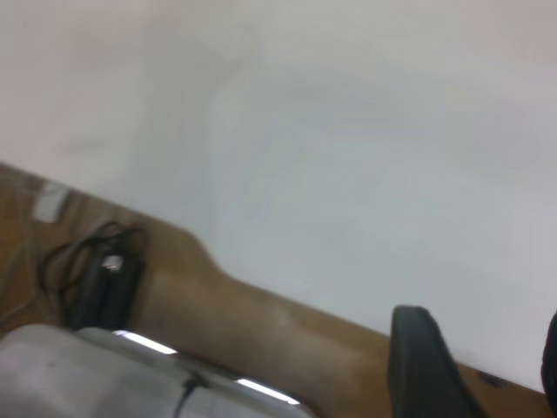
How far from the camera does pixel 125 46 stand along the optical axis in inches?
20.04

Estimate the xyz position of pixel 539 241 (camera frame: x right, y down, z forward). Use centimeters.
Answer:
(21.1, 2.2, 42.6)

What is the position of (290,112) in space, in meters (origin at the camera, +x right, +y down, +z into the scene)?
(0.015, -0.090, 0.474)

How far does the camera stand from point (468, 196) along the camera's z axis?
0.44m

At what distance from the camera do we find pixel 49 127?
1.633 ft

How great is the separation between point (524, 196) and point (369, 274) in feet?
0.46

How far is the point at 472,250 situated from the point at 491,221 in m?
0.03

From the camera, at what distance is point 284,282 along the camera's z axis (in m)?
0.44

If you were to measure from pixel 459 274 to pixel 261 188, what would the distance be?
0.584ft

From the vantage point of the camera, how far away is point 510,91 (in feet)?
1.49

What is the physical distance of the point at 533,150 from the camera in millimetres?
442

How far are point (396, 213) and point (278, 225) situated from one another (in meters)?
0.10

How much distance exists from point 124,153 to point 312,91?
0.588ft

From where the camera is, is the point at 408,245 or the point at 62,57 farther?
the point at 62,57

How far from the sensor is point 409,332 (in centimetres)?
10.9

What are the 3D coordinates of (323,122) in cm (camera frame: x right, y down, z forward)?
(4.4, -8.1, 46.9)

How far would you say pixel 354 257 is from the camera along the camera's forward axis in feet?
1.44

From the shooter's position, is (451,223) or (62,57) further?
(62,57)

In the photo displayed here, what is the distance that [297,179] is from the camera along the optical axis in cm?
45.9

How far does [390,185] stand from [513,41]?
16.7 cm
